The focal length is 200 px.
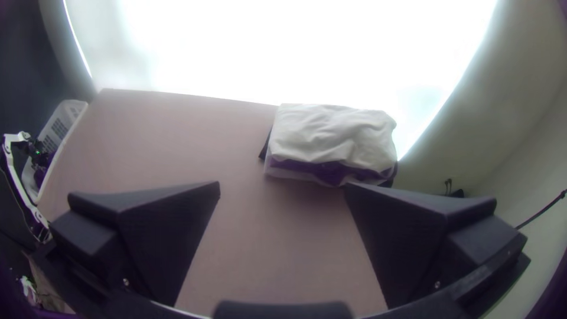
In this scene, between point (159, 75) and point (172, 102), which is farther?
point (159, 75)

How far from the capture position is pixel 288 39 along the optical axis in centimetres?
58.2

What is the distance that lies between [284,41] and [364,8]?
0.266 meters

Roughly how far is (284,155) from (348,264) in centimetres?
27.9

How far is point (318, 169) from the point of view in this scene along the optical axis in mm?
439

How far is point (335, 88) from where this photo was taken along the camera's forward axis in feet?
2.286

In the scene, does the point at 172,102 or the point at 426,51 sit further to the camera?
the point at 172,102

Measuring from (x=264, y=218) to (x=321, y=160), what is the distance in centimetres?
17.8

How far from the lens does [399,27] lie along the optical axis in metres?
0.471

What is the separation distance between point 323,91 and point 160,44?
0.662 metres

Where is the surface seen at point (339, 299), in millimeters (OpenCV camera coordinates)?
(116, 341, 308)

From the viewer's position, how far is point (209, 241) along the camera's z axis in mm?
373

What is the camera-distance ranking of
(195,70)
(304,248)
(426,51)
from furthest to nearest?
(195,70)
(426,51)
(304,248)

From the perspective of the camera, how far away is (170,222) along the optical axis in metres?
0.060

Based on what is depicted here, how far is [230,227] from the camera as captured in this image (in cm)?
40.0

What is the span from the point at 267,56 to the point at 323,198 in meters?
0.473

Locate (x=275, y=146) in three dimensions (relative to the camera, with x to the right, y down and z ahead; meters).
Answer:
(-0.017, 0.022, 0.395)

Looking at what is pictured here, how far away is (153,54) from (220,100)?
0.401m

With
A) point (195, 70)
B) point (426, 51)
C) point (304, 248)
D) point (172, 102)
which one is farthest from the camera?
point (195, 70)

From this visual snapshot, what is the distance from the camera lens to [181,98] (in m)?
0.635

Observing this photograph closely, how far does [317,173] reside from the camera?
44.5 centimetres

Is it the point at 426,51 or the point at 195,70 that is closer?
the point at 426,51

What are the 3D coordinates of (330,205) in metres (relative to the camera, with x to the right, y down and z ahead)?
(0.108, 0.164, 0.445)
